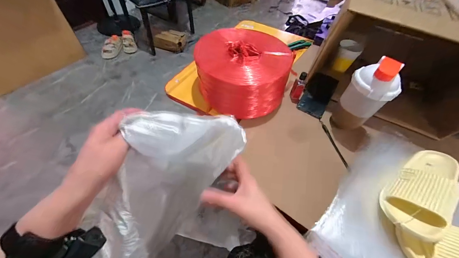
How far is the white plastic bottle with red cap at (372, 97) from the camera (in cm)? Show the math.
Opposite edges: (331, 122), (403, 63)
Real span ~ 22.4 cm
Span in pixels = sqrt((403 - 331)**2 + (122 - 63)**2) = 93 px
Focal length ~ 200 px
Depth = focal length * real span / span in pixels = 200 * 22.4 / 93 = 48.2 cm
